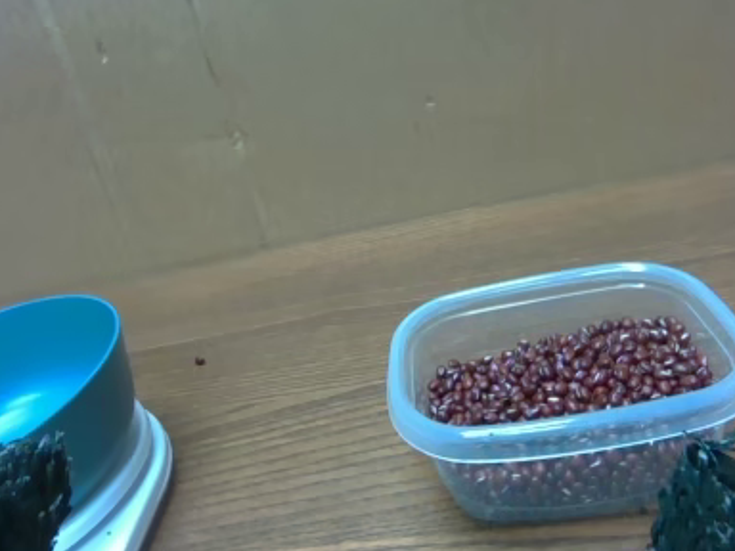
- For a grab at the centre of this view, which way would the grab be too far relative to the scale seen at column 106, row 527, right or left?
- Right.
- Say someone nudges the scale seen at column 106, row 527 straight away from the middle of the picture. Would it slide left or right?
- Left.
